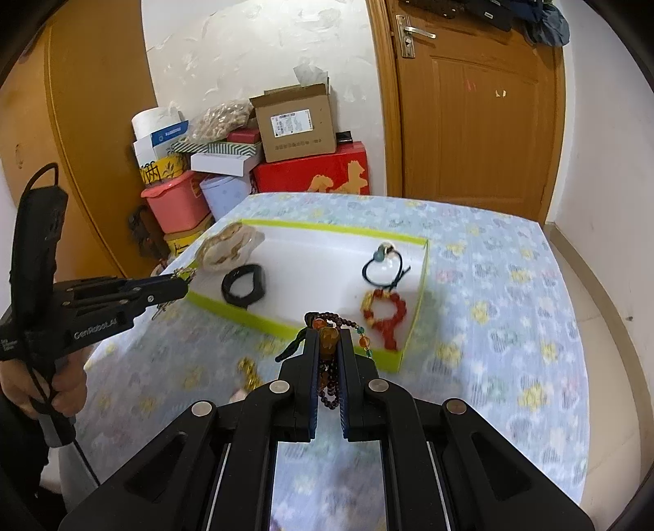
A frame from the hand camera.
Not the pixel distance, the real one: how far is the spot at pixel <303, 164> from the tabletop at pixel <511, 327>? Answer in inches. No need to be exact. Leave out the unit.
30

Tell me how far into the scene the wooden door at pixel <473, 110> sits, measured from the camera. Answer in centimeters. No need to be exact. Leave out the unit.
69

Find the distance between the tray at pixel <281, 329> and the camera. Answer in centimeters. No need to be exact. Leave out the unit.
22

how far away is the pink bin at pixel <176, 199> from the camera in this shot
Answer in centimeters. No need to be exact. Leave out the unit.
76

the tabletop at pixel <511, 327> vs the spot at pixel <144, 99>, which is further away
spot at pixel <144, 99>

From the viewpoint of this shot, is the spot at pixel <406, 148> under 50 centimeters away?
no

